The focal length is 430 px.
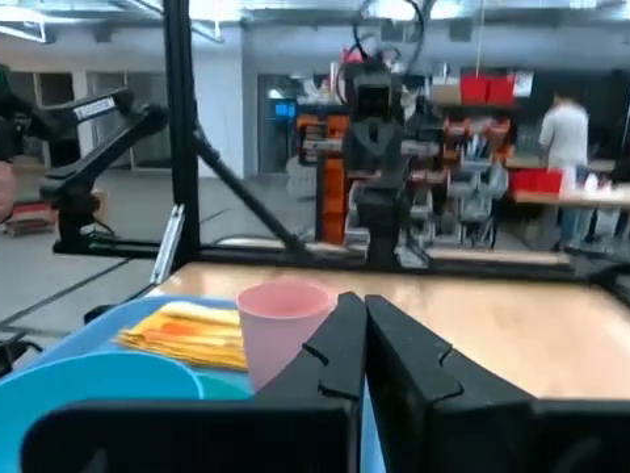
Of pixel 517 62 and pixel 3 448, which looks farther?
pixel 517 62

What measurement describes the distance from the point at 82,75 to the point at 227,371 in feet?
17.12

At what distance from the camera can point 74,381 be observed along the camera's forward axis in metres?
0.29

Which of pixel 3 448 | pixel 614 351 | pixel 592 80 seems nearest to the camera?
pixel 3 448

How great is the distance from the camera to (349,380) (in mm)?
62

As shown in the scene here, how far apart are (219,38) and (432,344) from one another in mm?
5286

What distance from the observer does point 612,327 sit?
54.6 centimetres

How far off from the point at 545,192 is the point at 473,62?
2.76 metres

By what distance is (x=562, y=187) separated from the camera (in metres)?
2.08

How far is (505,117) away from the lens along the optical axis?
83.26 inches

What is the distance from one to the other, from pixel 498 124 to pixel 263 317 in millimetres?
2108

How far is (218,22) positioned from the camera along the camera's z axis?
15.473 ft

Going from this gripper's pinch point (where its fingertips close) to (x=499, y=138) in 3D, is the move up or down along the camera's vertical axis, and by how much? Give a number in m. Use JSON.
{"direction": "up", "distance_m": 0.509}

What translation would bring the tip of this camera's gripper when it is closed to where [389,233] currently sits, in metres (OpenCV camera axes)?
(0.117, -0.025, 0.627)

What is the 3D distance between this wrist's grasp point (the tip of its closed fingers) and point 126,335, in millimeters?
429

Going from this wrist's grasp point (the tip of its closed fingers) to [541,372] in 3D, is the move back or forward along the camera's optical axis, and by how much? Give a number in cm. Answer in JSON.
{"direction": "forward", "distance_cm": 33.4}

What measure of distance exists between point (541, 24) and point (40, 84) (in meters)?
5.28

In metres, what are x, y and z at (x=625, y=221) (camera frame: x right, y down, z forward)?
(2.343, -0.113, 3.143)

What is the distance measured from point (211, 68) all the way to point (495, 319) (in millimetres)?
4897

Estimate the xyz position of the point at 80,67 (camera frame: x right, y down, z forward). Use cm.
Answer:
(-255.1, -183.7, 462.3)

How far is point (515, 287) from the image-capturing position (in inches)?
26.68

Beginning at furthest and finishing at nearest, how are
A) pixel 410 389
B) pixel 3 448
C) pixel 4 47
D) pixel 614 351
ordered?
pixel 4 47 → pixel 614 351 → pixel 3 448 → pixel 410 389

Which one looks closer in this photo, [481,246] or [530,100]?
[481,246]

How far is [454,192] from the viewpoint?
2200mm

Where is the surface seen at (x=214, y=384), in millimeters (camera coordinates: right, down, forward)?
(-84, 124, 356)

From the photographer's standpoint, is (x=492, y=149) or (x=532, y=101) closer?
(x=492, y=149)

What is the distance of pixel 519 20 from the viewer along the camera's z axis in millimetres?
4171
